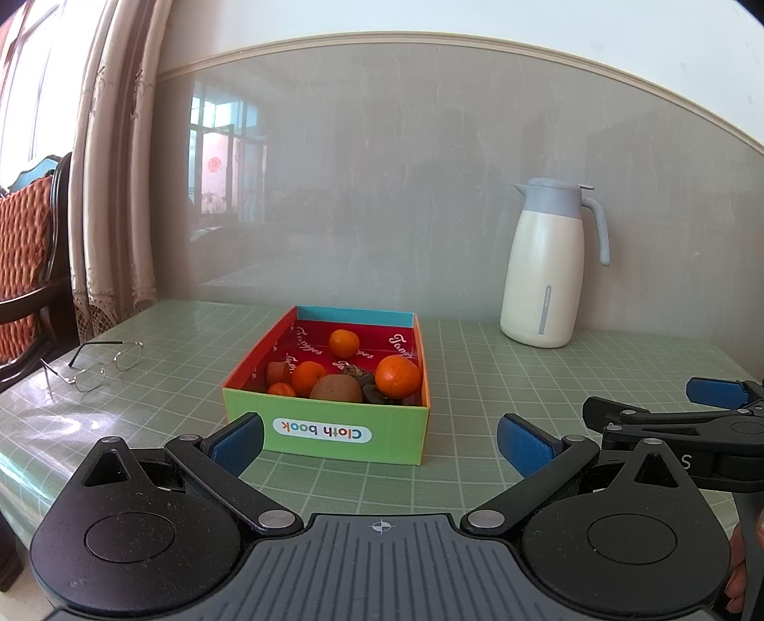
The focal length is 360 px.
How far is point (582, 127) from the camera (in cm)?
51.2
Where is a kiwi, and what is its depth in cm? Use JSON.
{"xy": [333, 387], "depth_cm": 30.4}
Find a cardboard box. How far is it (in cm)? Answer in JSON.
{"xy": [356, 432], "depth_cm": 26.4}
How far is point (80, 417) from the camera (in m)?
0.269
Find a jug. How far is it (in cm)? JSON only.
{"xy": [545, 273], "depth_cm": 49.1}
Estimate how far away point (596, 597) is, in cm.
3.6
